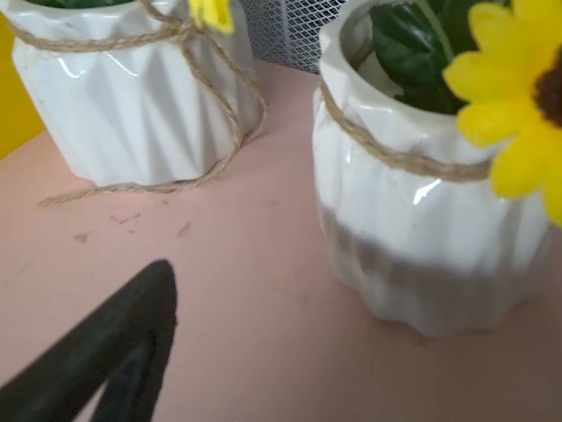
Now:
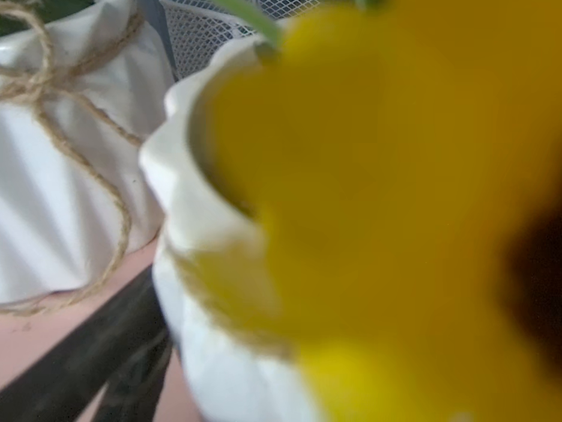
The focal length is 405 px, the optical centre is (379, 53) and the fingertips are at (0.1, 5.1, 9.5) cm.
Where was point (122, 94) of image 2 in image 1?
[229, 37]
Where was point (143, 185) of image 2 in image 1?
[242, 105]
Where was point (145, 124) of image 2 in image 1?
[241, 60]
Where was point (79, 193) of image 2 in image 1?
[202, 108]
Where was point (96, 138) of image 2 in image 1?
[214, 69]
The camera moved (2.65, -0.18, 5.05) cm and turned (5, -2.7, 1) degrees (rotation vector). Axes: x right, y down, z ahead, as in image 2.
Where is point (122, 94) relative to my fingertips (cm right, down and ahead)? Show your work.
Same point in image 1: (229, 37)
Lens distortion: small
Without the rotation = (229, 37) rotated by (-5, 2.7, -1) degrees = (250, 75)
Parallax in x = 250 − 122 = 128 px
Pixels from centre = 250 − 379 = -129 px
Depth = (focal length × move right − pixels from centre × move ahead) ÷ parallax = (405 × 2.65 − (-129) × 5.05) ÷ 128 = (1073.25 − (-651.45)) ÷ 128 = 1724.7 ÷ 128 = 13.5 cm
Right of the camera ≈ -8.6 cm
Down from the camera ≈ 1.2 cm
Offset = (right, down, depth) − fingertips = (-8.6, 1.2, 13.5) − (0.1, 5.1, 9.5) = (-8.7, -3.9, 4.0) cm
Between the fingers? no
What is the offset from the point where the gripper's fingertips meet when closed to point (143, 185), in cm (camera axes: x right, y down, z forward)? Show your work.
Same point in image 1: (242, 105)
Lens distortion: small
Without the rotation = (242, 105) rotated by (-5, 2.7, -1) degrees = (262, 143)
Parallax in x = 262 − 143 = 119 px
Pixels from centre = 262 − 379 = -117 px
Depth = (focal length × move right − pixels from centre × move ahead) ÷ parallax = (405 × 2.65 − (-117) × 5.05) ÷ 119 = (1073.25 − (-590.85)) ÷ 119 = 1664.1 ÷ 119 = 14.0 cm
Right of the camera ≈ -8.2 cm
Down from the camera ≈ 4.2 cm
Offset = (right, down, depth) − fingertips = (-8.2, 4.2, 14.0) − (0.1, 5.1, 9.5) = (-8.3, -0.9, 4.5) cm
Between the fingers? no
